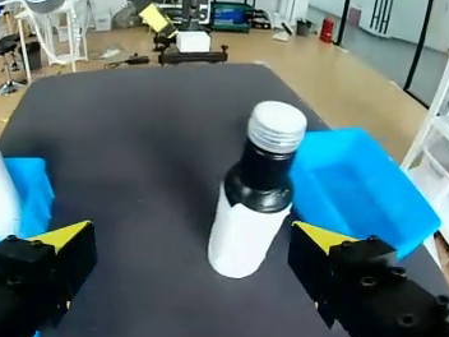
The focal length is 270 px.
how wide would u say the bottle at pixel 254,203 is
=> About 5.9 centimeters.
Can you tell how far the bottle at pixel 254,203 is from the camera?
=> It's about 20.0 centimeters away.
